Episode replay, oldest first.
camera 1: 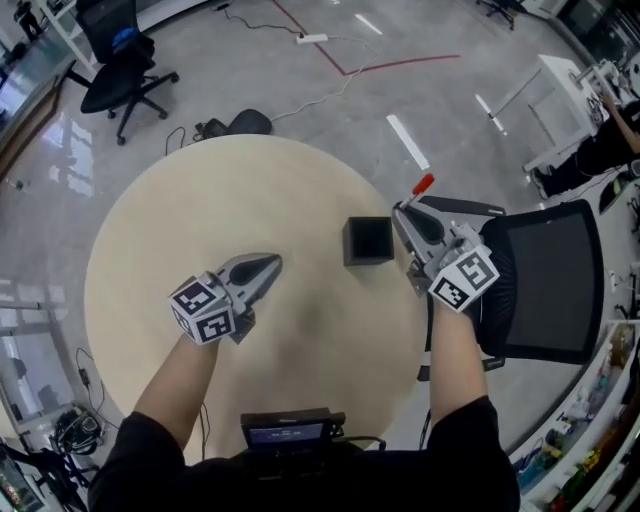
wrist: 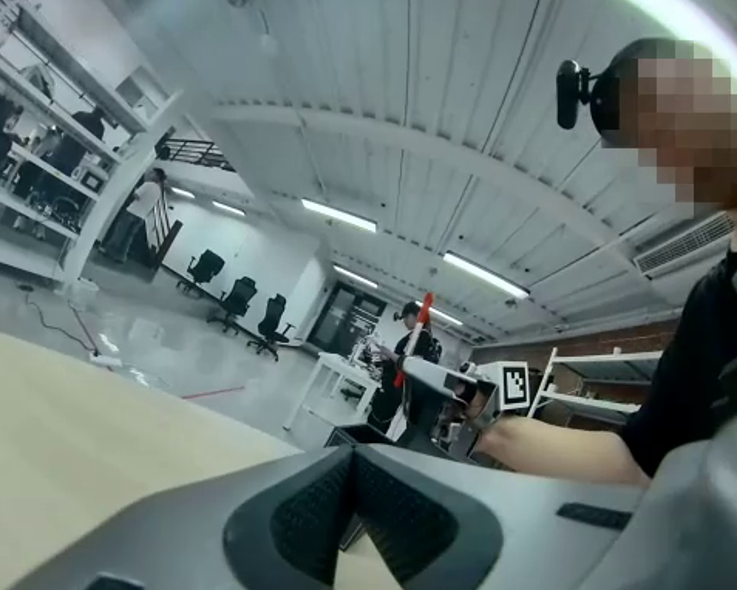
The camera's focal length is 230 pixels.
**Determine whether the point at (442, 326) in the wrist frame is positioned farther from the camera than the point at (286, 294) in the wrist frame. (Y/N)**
Y.

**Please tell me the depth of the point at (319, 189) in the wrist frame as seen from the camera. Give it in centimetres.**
361 centimetres.

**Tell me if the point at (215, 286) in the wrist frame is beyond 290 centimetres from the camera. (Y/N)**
Y.

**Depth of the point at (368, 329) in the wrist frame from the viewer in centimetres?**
494 centimetres.

